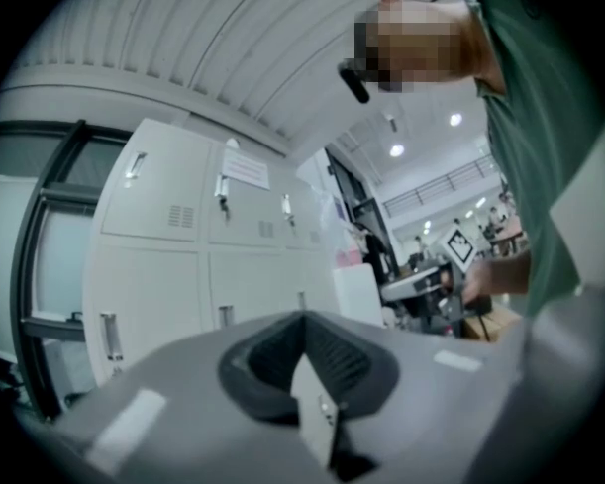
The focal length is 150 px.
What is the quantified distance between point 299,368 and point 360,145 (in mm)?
5559

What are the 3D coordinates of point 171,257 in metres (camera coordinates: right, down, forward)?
(-0.324, 0.041, 0.300)

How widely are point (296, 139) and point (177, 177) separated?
156.0 cm

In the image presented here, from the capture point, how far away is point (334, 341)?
0.073m

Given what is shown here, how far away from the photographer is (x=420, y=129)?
347.6 cm

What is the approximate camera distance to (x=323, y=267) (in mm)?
725

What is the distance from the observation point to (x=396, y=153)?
457.3 cm

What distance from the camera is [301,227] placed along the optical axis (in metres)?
0.706

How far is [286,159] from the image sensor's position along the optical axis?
1631 mm

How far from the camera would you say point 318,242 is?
76.5 centimetres

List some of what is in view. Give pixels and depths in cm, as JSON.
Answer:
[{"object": "lockers", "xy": [172, 242], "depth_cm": 31.1}]

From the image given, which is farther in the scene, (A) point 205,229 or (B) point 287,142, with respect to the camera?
(B) point 287,142

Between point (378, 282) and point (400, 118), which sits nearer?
point (378, 282)

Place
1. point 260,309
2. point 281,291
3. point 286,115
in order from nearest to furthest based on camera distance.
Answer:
1. point 260,309
2. point 281,291
3. point 286,115

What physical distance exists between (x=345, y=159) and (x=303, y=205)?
4.482 meters

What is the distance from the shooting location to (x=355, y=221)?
3209mm

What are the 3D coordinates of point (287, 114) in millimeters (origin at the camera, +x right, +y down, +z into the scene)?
(-160, -1362, 1289)

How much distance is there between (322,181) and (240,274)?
2.063 meters
